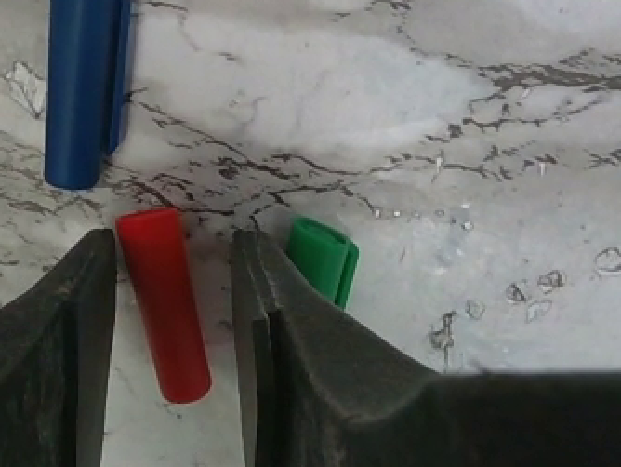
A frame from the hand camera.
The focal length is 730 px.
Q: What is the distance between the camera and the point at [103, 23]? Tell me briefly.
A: Seen from the camera, the point at [103, 23] lies at a depth of 12.6 cm.
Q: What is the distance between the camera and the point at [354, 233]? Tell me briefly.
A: Seen from the camera, the point at [354, 233] lies at a depth of 15.2 cm.
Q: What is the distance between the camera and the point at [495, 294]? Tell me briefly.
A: Seen from the camera, the point at [495, 294] lies at a depth of 15.8 cm.
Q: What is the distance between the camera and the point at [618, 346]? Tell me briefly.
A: Seen from the camera, the point at [618, 346] lies at a depth of 16.4 cm.
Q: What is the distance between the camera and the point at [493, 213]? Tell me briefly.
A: Seen from the camera, the point at [493, 213] lies at a depth of 15.2 cm.
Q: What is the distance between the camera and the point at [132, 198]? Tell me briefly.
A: Seen from the camera, the point at [132, 198] lies at a depth of 14.8 cm.
